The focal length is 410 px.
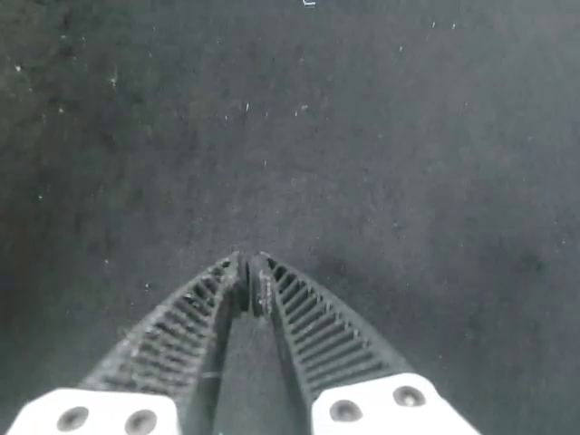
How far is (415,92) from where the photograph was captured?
20.7 centimetres

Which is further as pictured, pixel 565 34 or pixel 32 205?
pixel 565 34

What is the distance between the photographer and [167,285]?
0.163 metres

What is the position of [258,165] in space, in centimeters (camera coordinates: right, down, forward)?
(-1.7, -2.4, 18.5)

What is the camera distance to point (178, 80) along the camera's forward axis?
195 mm

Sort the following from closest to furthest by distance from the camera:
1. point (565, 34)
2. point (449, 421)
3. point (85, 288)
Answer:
point (449, 421), point (85, 288), point (565, 34)

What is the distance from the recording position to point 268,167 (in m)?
0.185

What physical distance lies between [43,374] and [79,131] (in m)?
0.101

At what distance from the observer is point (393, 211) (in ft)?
0.602

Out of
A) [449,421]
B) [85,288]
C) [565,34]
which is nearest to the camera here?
[449,421]

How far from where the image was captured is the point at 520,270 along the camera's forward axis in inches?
7.10

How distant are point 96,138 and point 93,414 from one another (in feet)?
0.464

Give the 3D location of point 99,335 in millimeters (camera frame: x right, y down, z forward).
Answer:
(-74, 44, 154)

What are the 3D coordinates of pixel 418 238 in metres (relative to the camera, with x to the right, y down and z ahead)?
(0.054, 0.009, 0.180)

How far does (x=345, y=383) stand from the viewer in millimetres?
83

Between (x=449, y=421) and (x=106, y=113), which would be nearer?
(x=449, y=421)

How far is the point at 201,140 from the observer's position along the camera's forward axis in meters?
0.186

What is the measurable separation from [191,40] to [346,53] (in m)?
0.078

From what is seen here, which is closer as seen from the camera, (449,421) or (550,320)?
(449,421)

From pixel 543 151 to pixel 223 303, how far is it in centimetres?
17.9

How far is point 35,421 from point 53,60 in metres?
0.179

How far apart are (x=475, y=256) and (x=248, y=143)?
0.372ft

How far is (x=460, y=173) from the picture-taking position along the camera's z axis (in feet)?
0.636
